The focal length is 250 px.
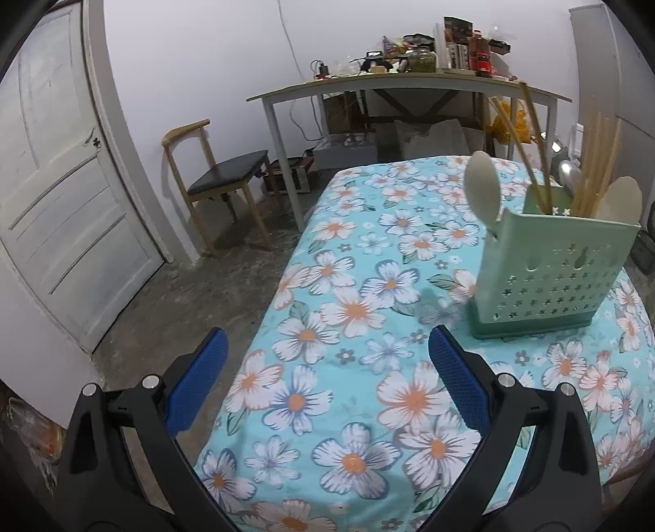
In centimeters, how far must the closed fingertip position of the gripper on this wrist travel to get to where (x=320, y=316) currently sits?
14.3

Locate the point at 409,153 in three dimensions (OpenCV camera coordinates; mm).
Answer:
(390, -514, 1092)

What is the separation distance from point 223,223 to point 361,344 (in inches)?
56.79

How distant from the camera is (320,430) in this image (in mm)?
178

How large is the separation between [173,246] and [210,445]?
135.7 centimetres

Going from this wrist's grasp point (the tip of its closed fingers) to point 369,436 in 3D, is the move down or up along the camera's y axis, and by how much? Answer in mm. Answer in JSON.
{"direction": "down", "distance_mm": 110}

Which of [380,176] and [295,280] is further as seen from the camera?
[380,176]

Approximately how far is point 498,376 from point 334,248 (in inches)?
11.74

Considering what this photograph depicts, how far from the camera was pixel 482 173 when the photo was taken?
15.7 centimetres

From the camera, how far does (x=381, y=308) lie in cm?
26.8

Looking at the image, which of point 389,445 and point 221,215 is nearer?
point 389,445

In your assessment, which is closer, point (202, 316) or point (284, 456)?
point (284, 456)

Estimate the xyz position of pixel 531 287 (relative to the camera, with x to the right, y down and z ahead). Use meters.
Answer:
(0.179, 0.024, 0.167)

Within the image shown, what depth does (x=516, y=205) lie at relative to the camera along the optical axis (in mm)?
359

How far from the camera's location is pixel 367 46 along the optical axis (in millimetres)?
1451

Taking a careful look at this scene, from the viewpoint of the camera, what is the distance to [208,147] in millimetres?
1213

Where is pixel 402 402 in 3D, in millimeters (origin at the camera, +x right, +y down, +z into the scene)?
(63, 123, 187)

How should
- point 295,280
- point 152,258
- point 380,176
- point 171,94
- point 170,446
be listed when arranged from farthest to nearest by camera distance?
point 152,258, point 171,94, point 380,176, point 295,280, point 170,446

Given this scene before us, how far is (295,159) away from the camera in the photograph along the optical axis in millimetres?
1694

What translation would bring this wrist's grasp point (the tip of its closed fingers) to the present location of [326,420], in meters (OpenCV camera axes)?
(-0.002, 0.103, 0.054)

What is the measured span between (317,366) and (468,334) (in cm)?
15.7

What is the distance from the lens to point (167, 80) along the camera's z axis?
0.84 metres

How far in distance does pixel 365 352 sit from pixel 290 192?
1.05m

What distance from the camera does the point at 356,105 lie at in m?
1.61

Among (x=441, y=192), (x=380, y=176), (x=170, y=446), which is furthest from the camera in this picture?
(x=380, y=176)

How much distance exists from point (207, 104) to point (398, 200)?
4.447 feet

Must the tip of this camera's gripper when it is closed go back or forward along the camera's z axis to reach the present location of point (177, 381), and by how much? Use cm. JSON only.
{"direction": "back", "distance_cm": 6.4}
